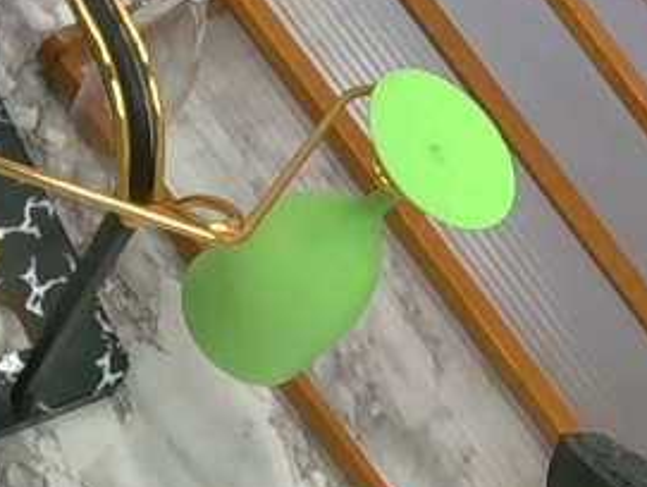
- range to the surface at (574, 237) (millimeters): 625
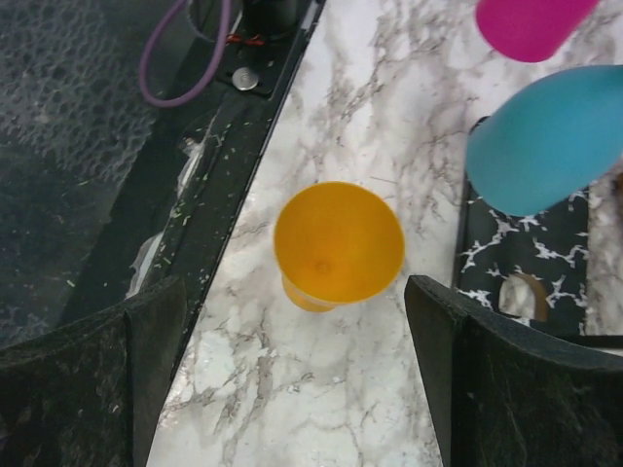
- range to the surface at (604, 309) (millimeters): 419
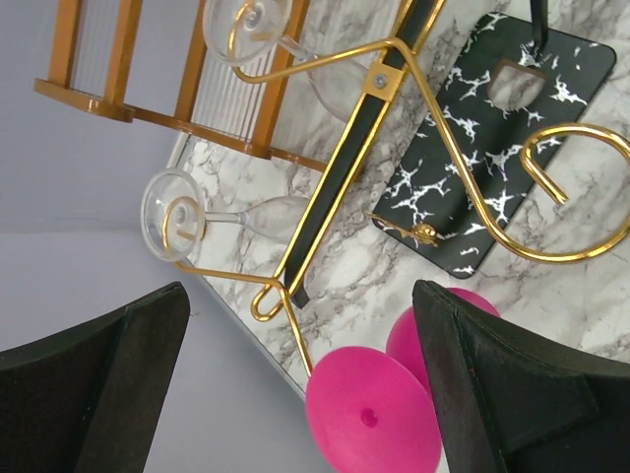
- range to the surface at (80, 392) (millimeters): 81
